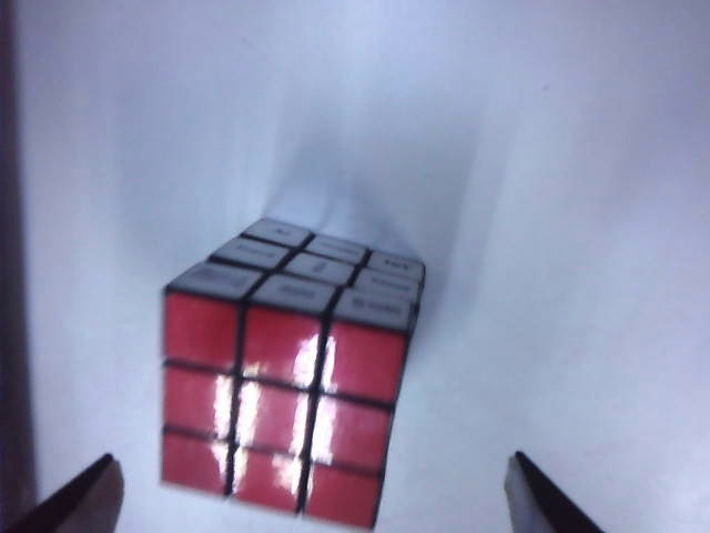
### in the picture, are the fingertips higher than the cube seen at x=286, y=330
No.

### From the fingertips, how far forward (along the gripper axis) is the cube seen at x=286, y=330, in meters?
About 0.029 meters.

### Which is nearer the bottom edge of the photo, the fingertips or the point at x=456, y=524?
The point at x=456, y=524.

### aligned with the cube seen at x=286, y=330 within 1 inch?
yes

